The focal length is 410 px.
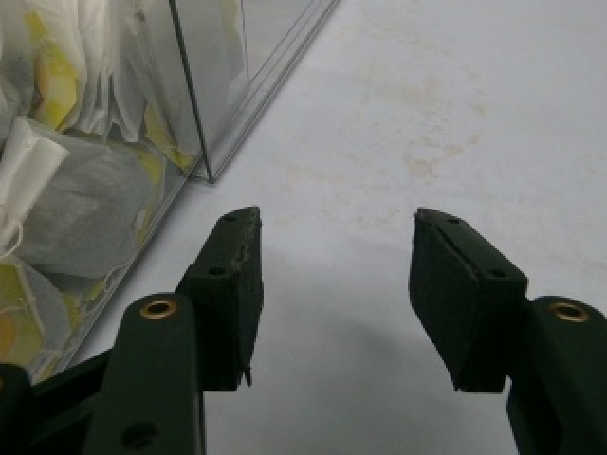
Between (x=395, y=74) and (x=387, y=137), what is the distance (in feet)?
0.153

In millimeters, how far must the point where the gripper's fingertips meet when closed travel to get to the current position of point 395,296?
30

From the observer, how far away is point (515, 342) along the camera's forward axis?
7.0 cm

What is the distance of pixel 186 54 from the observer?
0.111m

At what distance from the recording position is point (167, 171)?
13.7 centimetres

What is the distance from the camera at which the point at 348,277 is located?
0.435 ft

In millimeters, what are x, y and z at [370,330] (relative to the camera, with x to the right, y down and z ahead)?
(20, 31, 122)

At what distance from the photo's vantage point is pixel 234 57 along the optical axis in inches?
6.21

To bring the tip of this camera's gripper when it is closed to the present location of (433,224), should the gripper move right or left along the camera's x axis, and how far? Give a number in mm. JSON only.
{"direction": "right", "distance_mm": 19}

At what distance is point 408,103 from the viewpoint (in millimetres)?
187

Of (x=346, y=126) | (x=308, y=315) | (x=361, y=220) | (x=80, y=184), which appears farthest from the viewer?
(x=346, y=126)

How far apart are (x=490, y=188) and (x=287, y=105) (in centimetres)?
9.3

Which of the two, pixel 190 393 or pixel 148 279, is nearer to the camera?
pixel 190 393

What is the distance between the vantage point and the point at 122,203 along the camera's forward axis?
4.54 inches

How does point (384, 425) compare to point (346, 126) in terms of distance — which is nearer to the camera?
point (384, 425)

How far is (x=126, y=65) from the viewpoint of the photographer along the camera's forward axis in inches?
4.18

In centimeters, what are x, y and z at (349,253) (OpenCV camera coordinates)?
(1.6, 0.9, 13.9)

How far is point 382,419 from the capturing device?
0.107 m

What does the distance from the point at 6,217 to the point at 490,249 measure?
0.098m

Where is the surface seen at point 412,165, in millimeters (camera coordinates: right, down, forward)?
(43, -24, 164)

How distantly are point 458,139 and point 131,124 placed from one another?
12.8cm

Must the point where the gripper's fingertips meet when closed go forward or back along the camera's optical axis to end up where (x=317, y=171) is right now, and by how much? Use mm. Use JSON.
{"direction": "forward", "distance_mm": 48}

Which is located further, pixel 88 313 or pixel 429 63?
pixel 429 63

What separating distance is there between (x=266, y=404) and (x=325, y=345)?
0.023m

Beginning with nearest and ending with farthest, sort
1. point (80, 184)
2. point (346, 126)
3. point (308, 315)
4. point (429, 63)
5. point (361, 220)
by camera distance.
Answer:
1. point (80, 184)
2. point (308, 315)
3. point (361, 220)
4. point (346, 126)
5. point (429, 63)

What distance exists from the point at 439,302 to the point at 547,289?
6.9 cm

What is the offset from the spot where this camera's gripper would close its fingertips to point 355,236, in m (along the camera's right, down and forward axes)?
(0.009, -0.004, 0.030)
